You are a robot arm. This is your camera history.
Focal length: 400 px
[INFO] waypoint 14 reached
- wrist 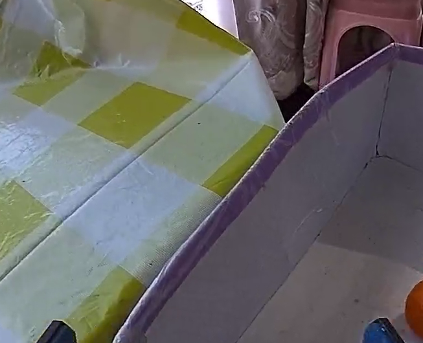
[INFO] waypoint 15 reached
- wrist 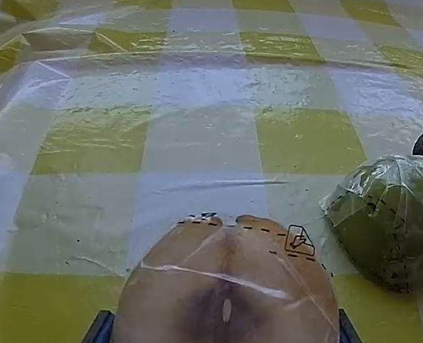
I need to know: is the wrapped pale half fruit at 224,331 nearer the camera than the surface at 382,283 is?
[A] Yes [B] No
A
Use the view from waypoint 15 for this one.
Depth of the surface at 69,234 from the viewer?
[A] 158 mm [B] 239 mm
A
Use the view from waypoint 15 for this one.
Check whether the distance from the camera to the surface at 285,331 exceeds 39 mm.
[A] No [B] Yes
B
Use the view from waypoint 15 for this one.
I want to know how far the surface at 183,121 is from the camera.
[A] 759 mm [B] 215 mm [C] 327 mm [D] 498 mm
B
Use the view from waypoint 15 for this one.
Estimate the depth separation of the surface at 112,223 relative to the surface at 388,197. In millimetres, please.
24 mm
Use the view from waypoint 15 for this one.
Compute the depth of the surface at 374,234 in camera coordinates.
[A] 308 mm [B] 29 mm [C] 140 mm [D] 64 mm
C
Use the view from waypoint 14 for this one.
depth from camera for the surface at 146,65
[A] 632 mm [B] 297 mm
B
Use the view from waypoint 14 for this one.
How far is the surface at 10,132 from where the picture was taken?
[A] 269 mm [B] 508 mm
A
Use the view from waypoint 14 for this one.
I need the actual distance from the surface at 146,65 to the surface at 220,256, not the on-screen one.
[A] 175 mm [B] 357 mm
A
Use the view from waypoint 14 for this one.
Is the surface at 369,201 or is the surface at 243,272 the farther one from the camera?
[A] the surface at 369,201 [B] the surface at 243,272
A
